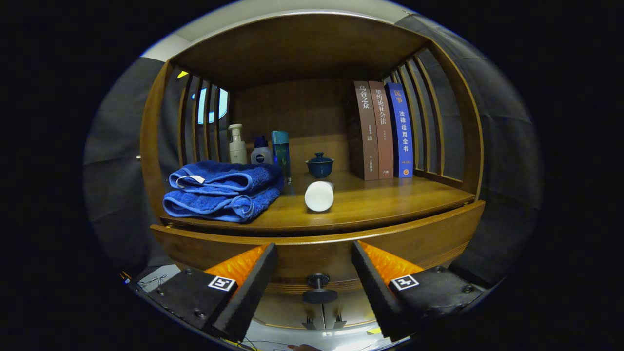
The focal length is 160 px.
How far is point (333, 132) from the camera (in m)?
0.47
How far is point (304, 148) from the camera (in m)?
0.48
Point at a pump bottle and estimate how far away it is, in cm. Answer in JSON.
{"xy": [238, 145], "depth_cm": 35.7}
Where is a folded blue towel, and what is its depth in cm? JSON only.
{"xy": [222, 191], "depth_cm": 18.2}
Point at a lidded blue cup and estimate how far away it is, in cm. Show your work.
Pixel: (320, 164)
Edges: (310, 174), (329, 158)
Span in the image = √((329 − 310)² + (174 − 158)²) = 25 px
True span ≈ 6.4 cm
Depth = focal length × true span / span in the image = 160 × 6.4 / 25 = 41.0 cm
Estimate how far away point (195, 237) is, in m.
0.14
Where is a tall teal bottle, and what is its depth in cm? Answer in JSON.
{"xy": [281, 151], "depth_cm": 35.2}
